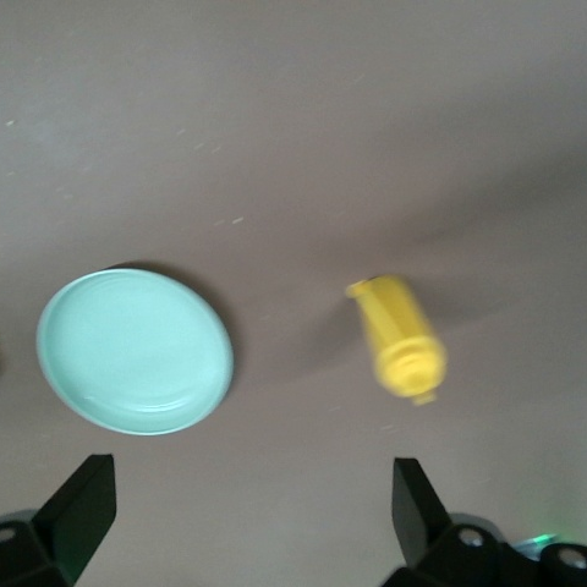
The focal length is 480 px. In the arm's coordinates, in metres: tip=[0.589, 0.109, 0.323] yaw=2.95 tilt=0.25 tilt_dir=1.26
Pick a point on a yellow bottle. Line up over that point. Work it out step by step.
Yellow bottle: at (399, 338)
Spot straight below the gripper: (285, 238)
Offset right in the image: about 0.091 m
Offset up in the image: about -0.047 m
Image right, in the arm's axes = (cos(yaw), sin(yaw)) = (cos(2.95), sin(2.95)) = (-0.982, 0.190)
Image up, in the arm's axes = (-sin(yaw), cos(yaw)) = (-0.190, -0.982)
Move = offset right * image right + offset up * image up = 0.091 * (-0.982, 0.190) + (-0.047) * (-0.190, -0.982) = (-0.080, 0.063) m
Target = tip + move = (0.589, 0.109) + (-0.080, 0.063) = (0.509, 0.172) m
Length of the move = sqrt((-0.080)^2 + 0.063^2) = 0.102 m
Already lined up (within 0.02 m)? 0.102 >= 0.02, so no
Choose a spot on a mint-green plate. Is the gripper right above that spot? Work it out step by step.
Mint-green plate: at (133, 350)
Spot straight below the gripper: (285, 238)
Offset right in the image: about -0.167 m
Offset up in the image: about -0.123 m
Image right, in the arm's axes = (cos(yaw), sin(yaw)) = (cos(2.95), sin(2.95)) = (-0.982, 0.190)
Image up, in the arm's axes = (-sin(yaw), cos(yaw)) = (-0.190, -0.982)
Move = offset right * image right + offset up * image up = -0.167 * (-0.982, 0.190) + (-0.123) * (-0.190, -0.982) = (0.187, 0.089) m
Target = tip + move = (0.589, 0.109) + (0.187, 0.089) = (0.776, 0.198) m
Length of the move = sqrt(0.187^2 + 0.089^2) = 0.207 m
Lined up (within 0.02 m)? 0.207 >= 0.02, so no
